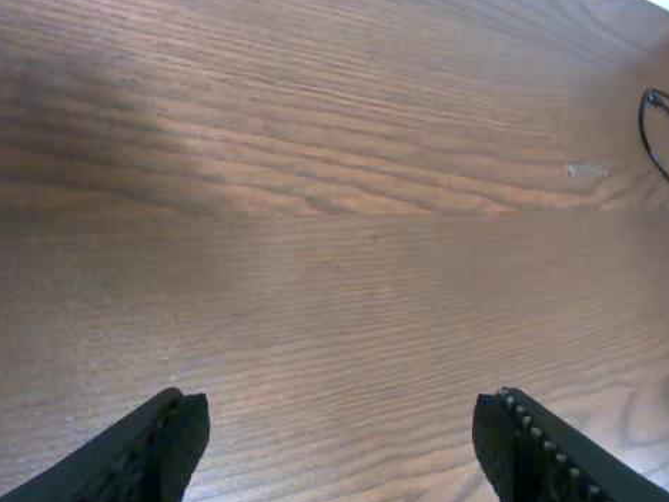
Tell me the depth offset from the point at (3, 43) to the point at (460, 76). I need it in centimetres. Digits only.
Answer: 18.4
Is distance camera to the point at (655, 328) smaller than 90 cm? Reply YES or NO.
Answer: YES
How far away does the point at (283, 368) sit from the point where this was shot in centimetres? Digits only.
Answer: 25.8
